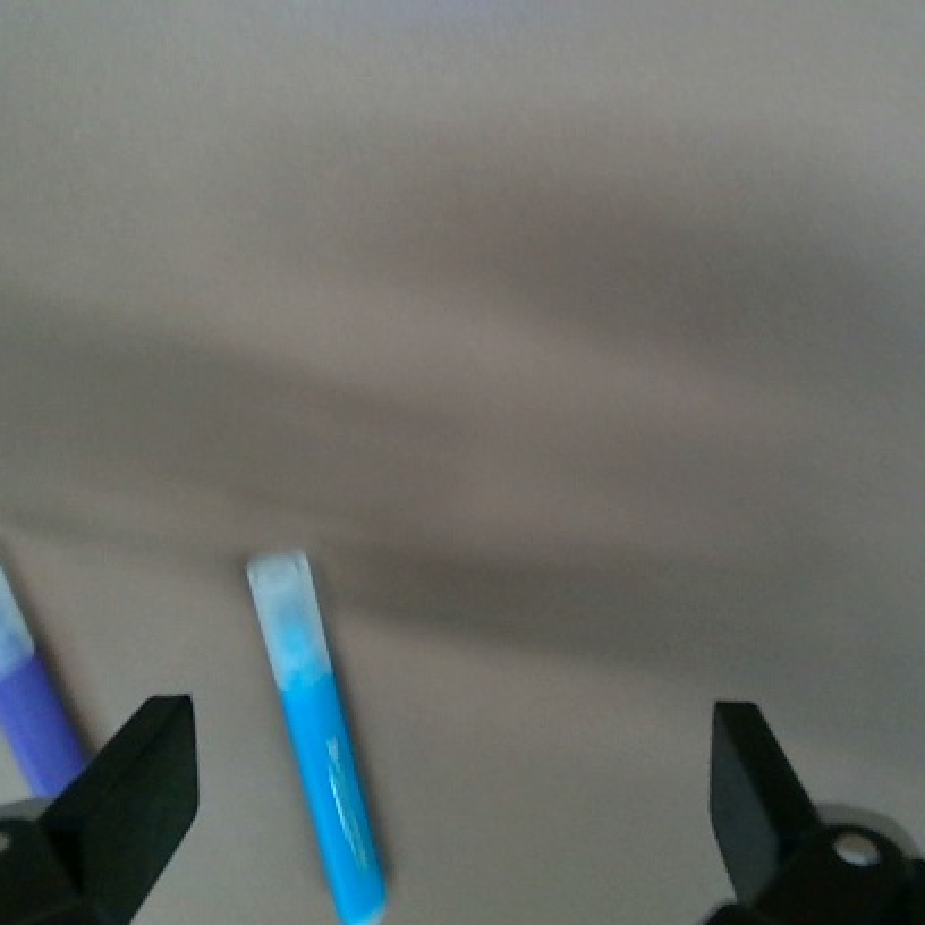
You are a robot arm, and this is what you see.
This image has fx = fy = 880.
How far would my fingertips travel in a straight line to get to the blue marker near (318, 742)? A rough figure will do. 4 inches
